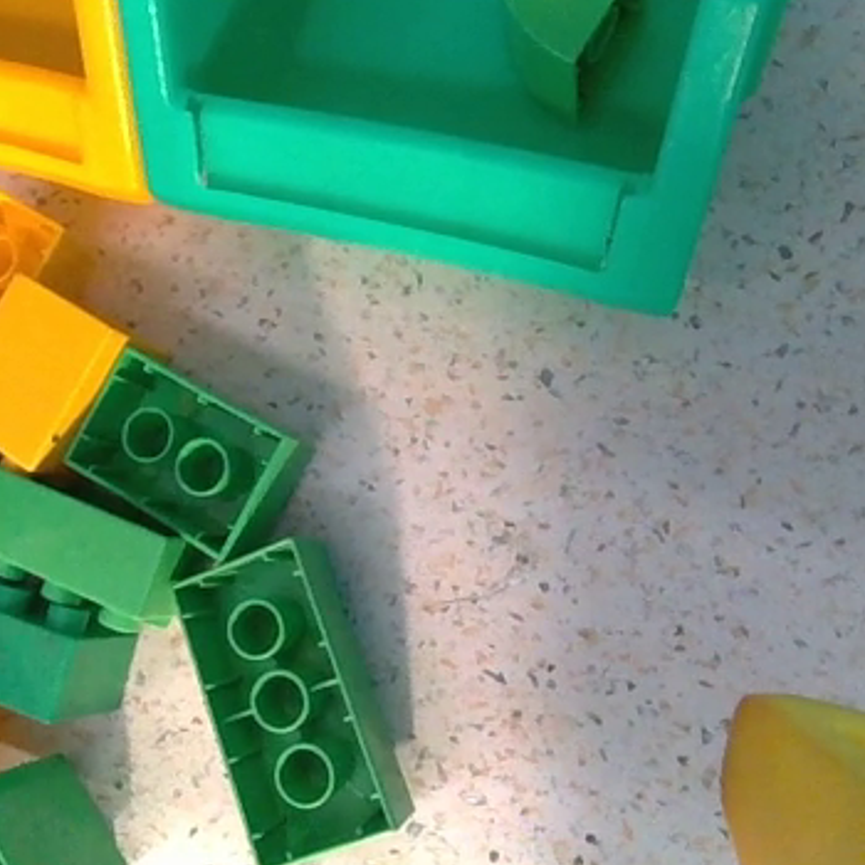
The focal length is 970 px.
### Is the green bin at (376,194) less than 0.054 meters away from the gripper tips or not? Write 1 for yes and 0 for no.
0

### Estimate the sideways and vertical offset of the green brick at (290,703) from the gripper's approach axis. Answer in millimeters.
left: 11, down: 84

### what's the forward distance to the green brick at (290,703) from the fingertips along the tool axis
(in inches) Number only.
3.6

